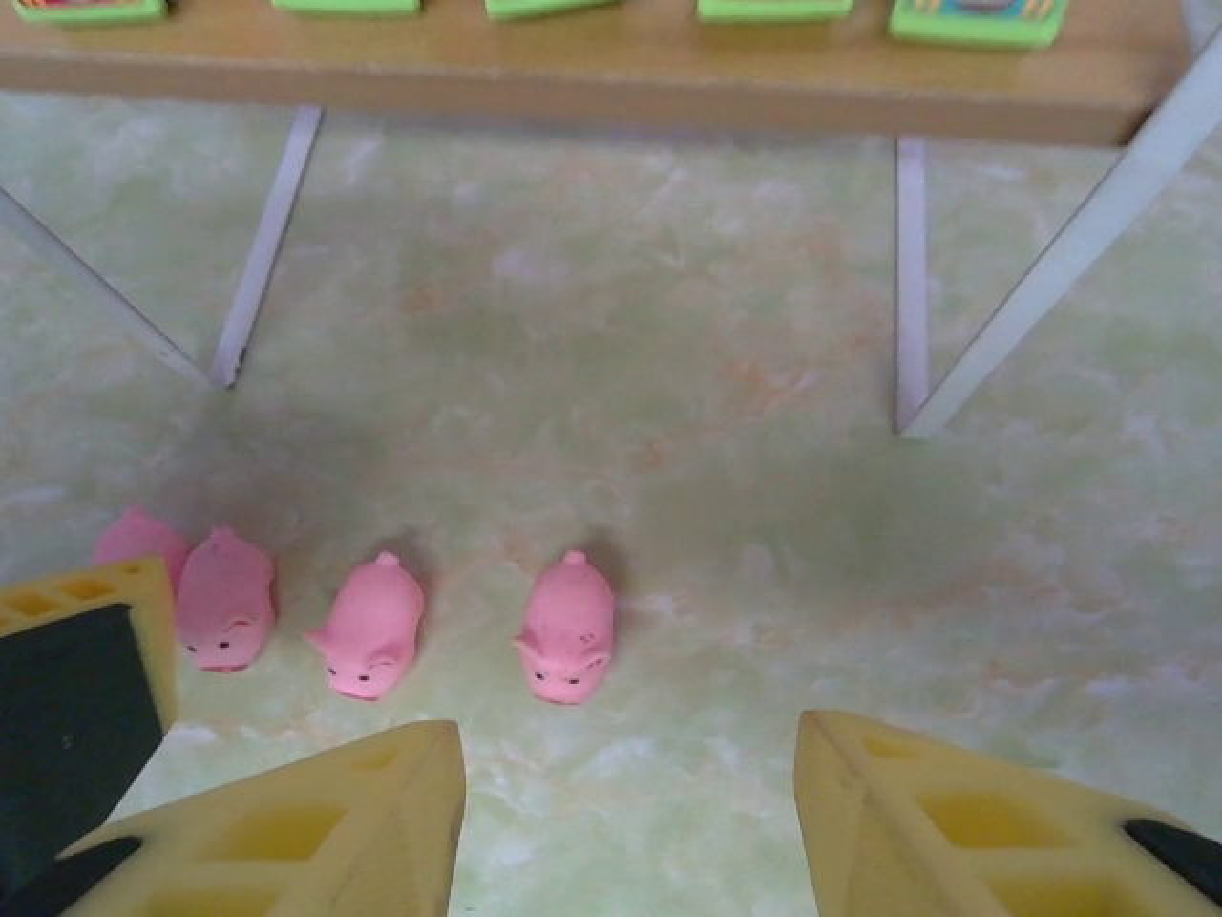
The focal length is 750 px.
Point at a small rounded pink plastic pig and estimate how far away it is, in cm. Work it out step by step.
Position in the image: (226, 612)
Edges: (226, 528), (226, 671)
Size in the image = 671 − 528 = 143 px
True size ≈ 5.0 cm
Distance from the camera = focal length × true size ÷ size in the image = 750 × 5.0 ÷ 143 = 26.2 cm
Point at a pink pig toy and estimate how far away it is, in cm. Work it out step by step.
Position in the image: (562, 640)
Edges: (544, 698), (591, 568)
Size in the image = √((591 − 544)² + (698 − 568)²) = 138 px
True size ≈ 4.5 cm
Distance from the camera = focal length × true size ÷ size in the image = 750 × 4.5 ÷ 138 = 24.5 cm
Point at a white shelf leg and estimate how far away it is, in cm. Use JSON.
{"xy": [1180, 125], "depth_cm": 13.4}
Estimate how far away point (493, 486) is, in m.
0.289
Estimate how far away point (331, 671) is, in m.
0.247
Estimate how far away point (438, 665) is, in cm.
26.7
